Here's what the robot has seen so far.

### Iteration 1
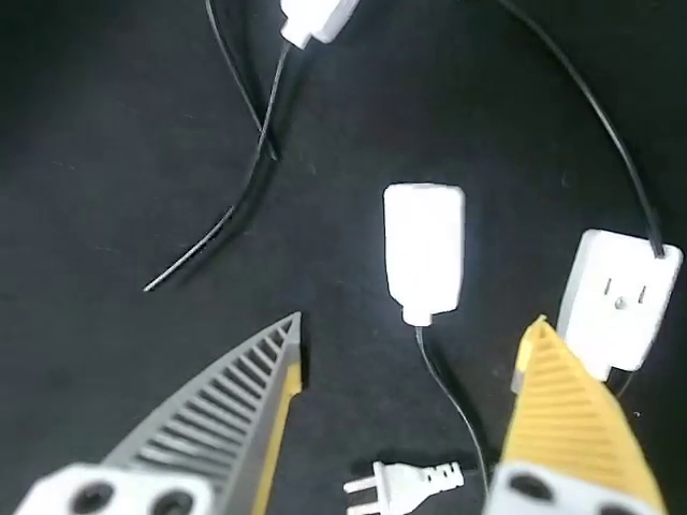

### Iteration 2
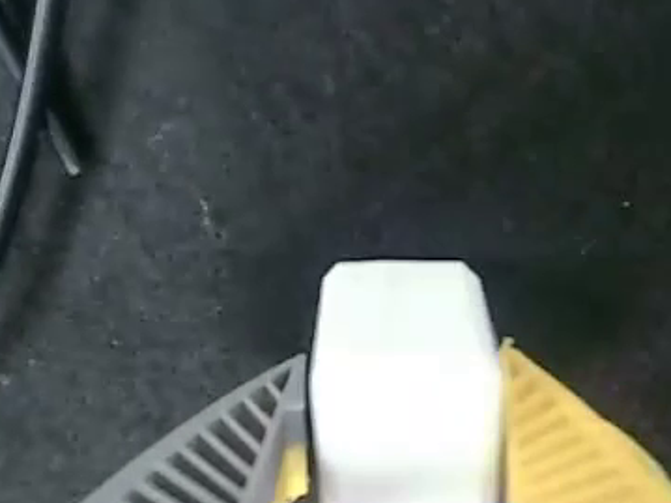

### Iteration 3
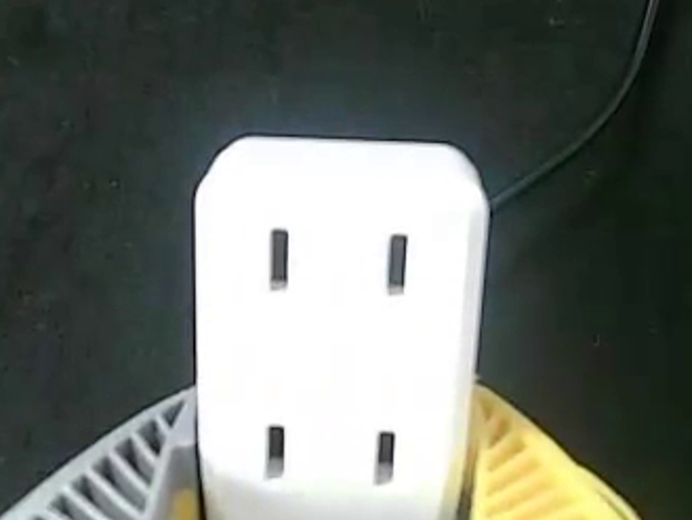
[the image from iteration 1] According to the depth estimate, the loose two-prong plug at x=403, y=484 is 22 cm from the camera.
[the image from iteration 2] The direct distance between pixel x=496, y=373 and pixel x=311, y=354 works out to 3 cm.
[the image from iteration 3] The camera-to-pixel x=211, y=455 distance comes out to 11 cm.
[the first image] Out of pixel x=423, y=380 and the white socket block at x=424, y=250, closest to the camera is the white socket block at x=424, y=250.
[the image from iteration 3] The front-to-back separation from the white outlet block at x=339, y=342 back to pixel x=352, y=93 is 12 cm.
